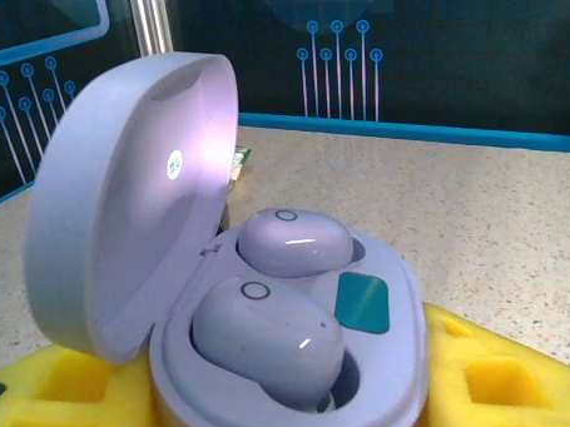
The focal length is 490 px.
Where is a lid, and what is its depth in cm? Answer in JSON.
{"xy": [128, 198], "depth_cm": 7.2}
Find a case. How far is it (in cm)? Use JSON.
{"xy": [125, 257], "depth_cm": 7.0}
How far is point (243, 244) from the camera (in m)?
0.088
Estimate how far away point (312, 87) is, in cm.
73.0
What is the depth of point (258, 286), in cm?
7.1
